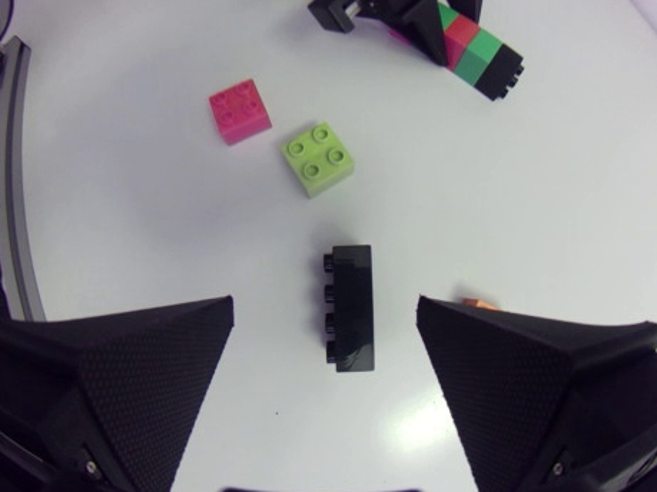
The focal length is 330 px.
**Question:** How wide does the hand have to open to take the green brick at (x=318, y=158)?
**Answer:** 32 mm.

